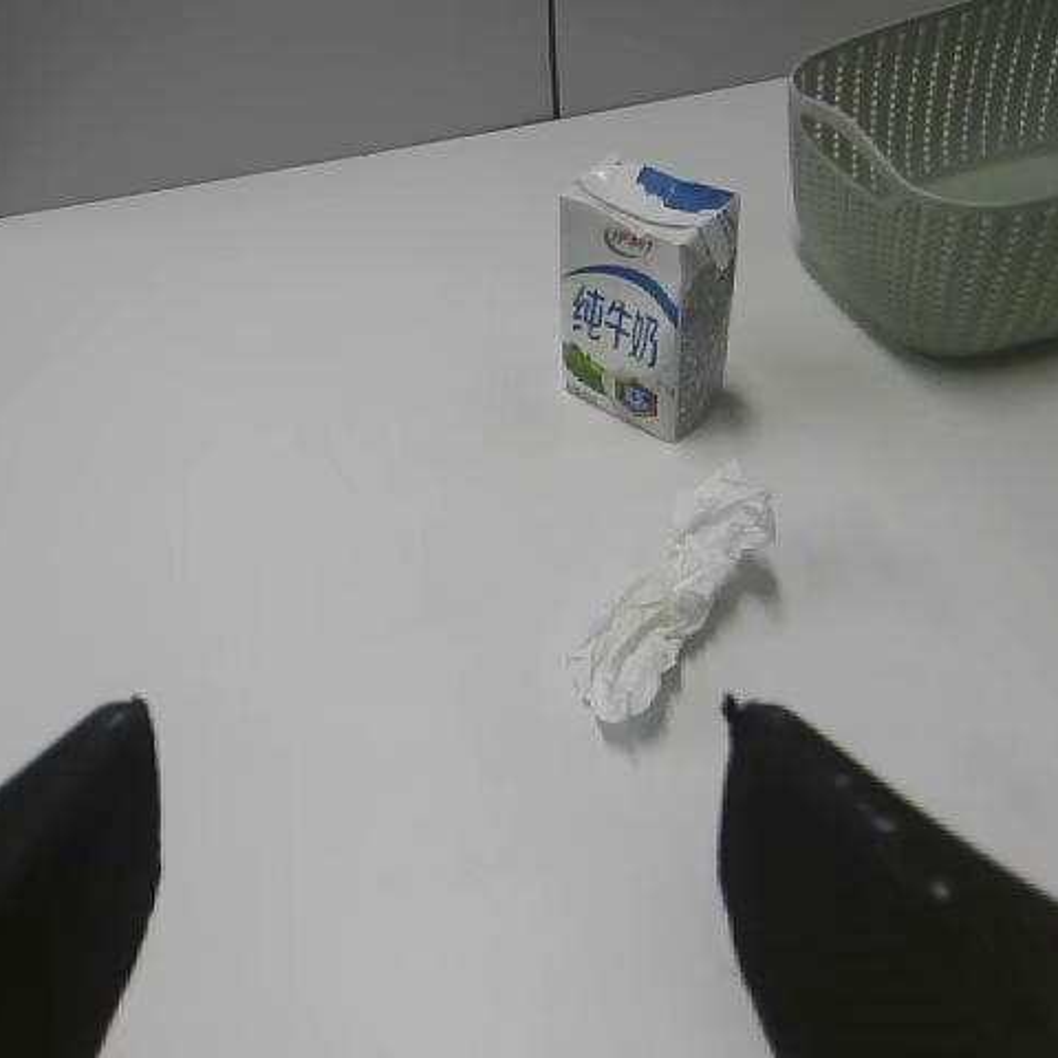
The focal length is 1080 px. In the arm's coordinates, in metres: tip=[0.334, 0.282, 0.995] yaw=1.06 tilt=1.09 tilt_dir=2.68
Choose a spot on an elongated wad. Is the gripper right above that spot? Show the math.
Elongated wad: at (673, 598)
Where the gripper would land: below the image
Error right in the image ≈ 0.070 m
Error up in the image ≈ 0.173 m
Image right, in the arm's axes = (cos(yaw), sin(yaw)) = (cos(1.06), sin(1.06)) = (0.489, 0.872)
Image up, in the arm's axes = (-sin(yaw), cos(yaw)) = (-0.872, 0.489)
Move = error right · image right + error up · image up = 0.070 · (0.489, 0.872) + 0.173 · (-0.872, 0.489) = (-0.117, 0.146) m
New position = tip + move = (0.334, 0.282) + (-0.117, 0.146) = (0.217, 0.428) m
Distance to move = √((-0.117)² + 0.146²) = 0.187 m
Lined up (within 0.02 m)? 0.187 ≥ 0.02, so no
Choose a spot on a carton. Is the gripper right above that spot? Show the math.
Carton: at (649, 311)
Where the gripper would land: below the image
Error right in the image ≈ 0.072 m
Error up in the image ≈ 0.280 m
Image right, in the arm's axes = (cos(yaw), sin(yaw)) = (cos(1.06), sin(1.06)) = (0.489, 0.872)
Image up, in the arm's axes = (-sin(yaw), cos(yaw)) = (-0.872, 0.489)
Move = error right · image right + error up · image up = 0.072 · (0.489, 0.872) + 0.280 · (-0.872, 0.489) = (-0.209, 0.200) m
New position = tip + move = (0.334, 0.282) + (-0.209, 0.200) = (0.125, 0.482) m
Distance to move = √((-0.209)² + 0.200²) = 0.289 m
Lined up (within 0.02 m)? 0.289 ≥ 0.02, so no
